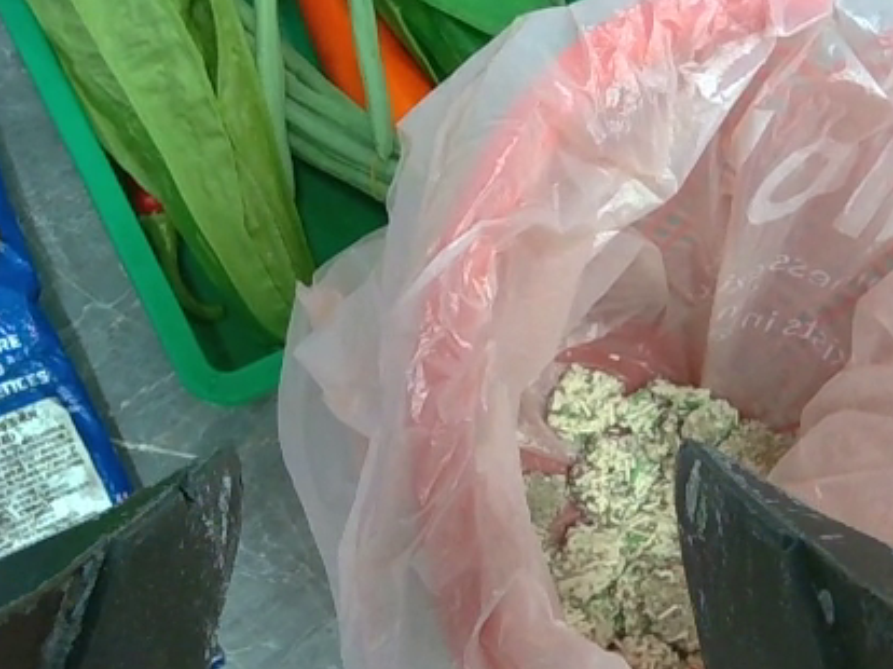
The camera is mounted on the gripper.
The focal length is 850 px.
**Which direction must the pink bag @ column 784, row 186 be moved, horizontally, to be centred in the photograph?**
left

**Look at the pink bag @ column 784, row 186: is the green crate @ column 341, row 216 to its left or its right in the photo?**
left

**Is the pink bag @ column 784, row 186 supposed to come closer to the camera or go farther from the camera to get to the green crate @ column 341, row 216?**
farther

